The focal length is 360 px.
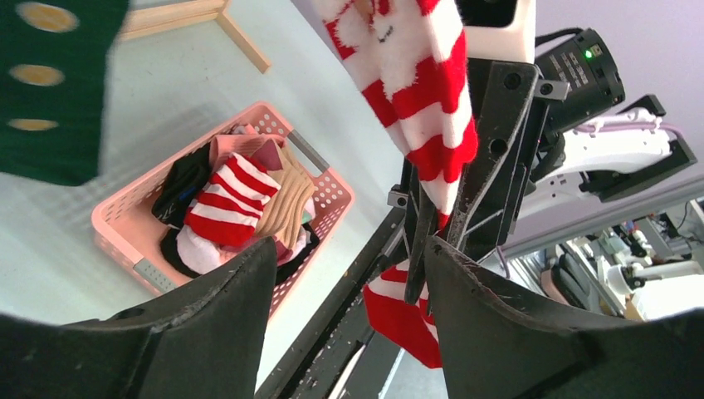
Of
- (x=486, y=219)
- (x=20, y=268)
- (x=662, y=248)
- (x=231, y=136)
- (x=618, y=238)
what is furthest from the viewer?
(x=618, y=238)

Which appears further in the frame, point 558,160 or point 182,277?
point 182,277

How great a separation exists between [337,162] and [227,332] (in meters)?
0.630

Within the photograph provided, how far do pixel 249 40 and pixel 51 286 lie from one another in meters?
0.506

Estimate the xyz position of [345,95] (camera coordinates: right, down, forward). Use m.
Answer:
(-0.019, -0.245, 0.825)

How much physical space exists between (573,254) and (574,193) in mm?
844

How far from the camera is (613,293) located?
4.404 ft

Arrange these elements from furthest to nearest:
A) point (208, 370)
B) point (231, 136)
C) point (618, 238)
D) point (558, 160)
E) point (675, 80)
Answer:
point (618, 238), point (675, 80), point (231, 136), point (558, 160), point (208, 370)

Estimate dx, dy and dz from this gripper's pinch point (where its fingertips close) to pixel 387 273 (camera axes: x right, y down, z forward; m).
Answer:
(0.021, 0.025, 0.061)

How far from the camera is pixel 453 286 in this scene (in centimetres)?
10.5

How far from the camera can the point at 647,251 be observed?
1.285 m

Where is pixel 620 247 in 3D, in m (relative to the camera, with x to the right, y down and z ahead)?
(1.037, 0.180, 1.373)

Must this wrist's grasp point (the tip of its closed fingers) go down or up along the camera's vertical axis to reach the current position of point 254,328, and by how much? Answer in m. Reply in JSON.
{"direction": "down", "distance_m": 0.023}

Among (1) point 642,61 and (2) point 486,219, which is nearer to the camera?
(2) point 486,219

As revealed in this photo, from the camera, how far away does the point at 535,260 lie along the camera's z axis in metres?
1.095

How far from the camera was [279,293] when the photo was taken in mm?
442

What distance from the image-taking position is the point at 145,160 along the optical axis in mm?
469

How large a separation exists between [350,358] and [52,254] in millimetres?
396

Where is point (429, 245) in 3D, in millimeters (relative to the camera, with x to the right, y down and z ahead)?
(29, 17, 137)

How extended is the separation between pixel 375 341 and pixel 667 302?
140.3 cm

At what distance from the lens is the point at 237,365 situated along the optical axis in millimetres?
97

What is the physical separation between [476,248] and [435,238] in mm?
71

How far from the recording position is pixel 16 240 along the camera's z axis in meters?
0.354

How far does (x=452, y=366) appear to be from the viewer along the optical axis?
0.107 m

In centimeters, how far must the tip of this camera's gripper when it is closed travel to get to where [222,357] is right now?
7.3

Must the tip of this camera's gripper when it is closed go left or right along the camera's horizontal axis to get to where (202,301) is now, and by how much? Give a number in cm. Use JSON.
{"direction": "left", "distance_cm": 3.3}

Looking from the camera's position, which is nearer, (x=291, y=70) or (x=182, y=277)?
(x=182, y=277)
